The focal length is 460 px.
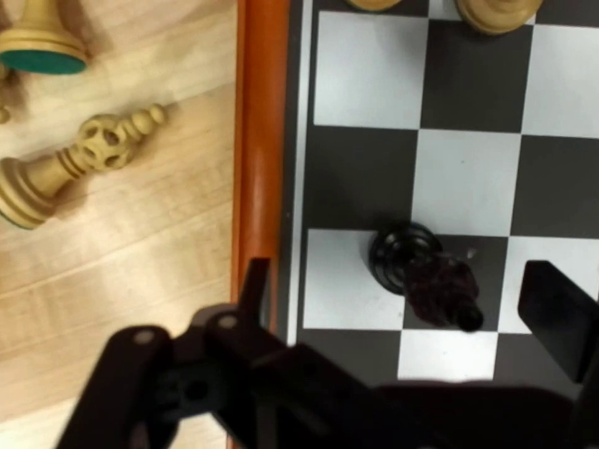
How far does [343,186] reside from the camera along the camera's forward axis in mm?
173

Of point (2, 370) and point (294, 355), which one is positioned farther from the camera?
point (2, 370)

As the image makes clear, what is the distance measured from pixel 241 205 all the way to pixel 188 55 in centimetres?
6.3

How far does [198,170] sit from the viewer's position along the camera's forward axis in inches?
7.48

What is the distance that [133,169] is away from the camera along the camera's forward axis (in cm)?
19.0

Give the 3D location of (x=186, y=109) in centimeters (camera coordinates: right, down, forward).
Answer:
(-4.5, -4.6, 18.6)

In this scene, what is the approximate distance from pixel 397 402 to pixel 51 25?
166 millimetres

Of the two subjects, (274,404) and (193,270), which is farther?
(193,270)

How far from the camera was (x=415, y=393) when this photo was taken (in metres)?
0.092

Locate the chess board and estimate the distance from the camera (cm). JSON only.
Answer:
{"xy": [261, 156], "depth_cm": 17.3}

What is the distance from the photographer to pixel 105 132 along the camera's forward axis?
169 mm

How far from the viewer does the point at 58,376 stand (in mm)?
203

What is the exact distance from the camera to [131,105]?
0.186 meters

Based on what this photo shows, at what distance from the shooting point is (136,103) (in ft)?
0.609

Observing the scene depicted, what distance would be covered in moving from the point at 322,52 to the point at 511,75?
71 mm

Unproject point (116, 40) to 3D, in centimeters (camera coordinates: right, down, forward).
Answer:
(-7.2, -7.2, 18.2)

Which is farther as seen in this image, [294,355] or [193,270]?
[193,270]

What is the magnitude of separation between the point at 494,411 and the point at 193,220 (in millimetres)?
140
